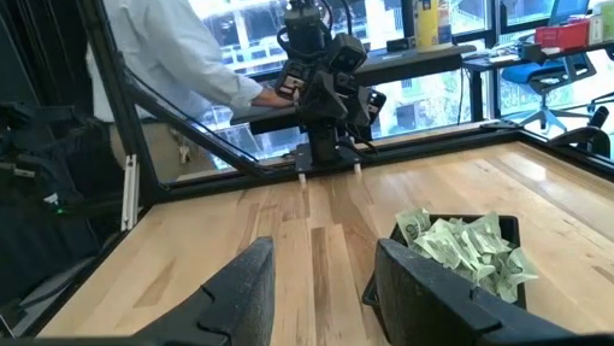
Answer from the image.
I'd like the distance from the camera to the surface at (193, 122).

2.6 ft

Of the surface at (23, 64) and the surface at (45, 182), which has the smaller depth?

The surface at (45, 182)

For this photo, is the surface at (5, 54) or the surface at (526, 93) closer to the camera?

The surface at (5, 54)

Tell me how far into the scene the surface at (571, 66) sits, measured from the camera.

10.8 ft

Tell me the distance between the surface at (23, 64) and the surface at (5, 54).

0.6 ft

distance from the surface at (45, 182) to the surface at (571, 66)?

12.4 ft

